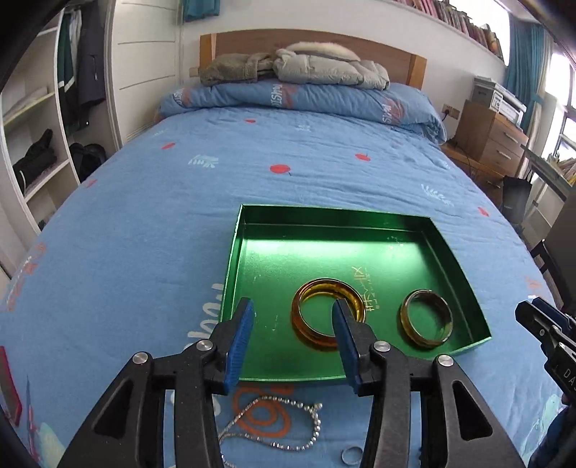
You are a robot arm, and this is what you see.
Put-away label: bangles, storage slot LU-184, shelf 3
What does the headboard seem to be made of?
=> It seems to be made of wood.
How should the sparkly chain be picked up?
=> Gently, without snagging or pulling it.
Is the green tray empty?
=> No, it has two round bangles in it.
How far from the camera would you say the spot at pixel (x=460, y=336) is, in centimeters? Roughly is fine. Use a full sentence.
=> The camera sees the spot at pixel (x=460, y=336) at a depth of 20 cm.
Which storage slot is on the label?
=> The storage slot is LU-184.
